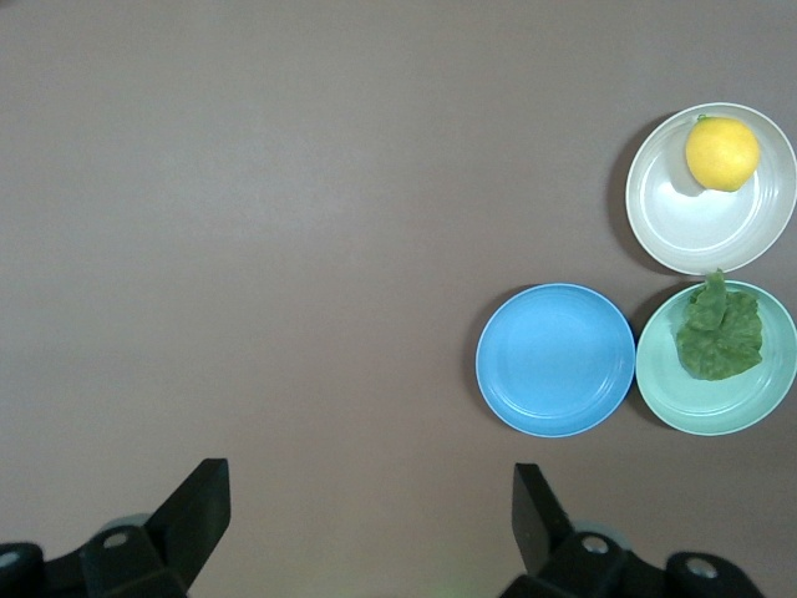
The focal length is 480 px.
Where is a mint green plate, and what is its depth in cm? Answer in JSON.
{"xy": [695, 405], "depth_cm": 61.8}
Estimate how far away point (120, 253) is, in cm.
62.3
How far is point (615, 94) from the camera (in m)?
0.57
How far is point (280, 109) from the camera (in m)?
0.59
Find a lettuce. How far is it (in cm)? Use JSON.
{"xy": [717, 339], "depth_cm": 59.5}
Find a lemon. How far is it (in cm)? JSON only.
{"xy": [724, 152], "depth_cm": 51.8}
